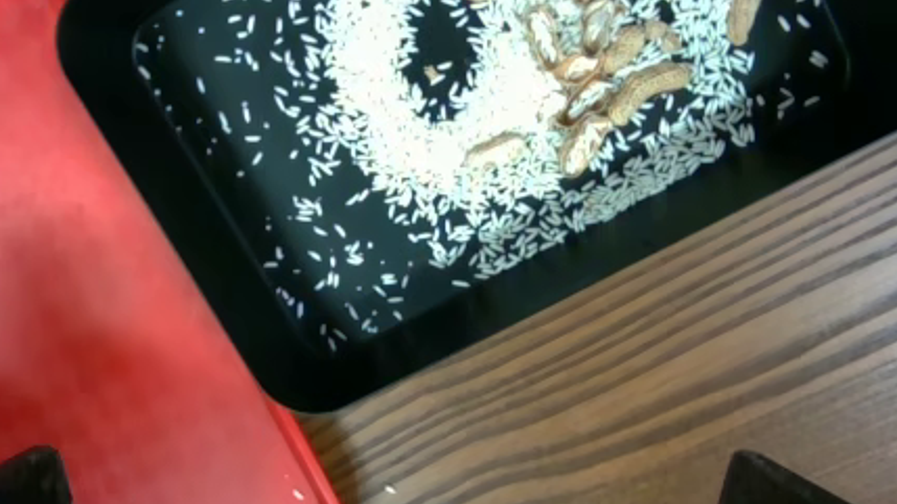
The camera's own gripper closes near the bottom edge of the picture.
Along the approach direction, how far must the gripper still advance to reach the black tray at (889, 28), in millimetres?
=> 172 mm
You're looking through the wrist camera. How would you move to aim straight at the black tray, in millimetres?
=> 172 mm right, 39 mm up
